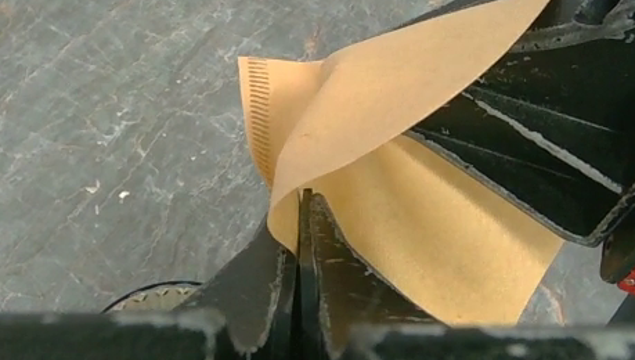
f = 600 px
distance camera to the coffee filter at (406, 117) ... 12.2 centimeters
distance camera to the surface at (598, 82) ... 12.7 centimeters
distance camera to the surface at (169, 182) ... 49.3 centimeters
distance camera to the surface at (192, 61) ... 54.5 centimeters
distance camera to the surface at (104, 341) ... 3.3 centimeters
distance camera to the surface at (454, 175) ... 16.3 centimeters
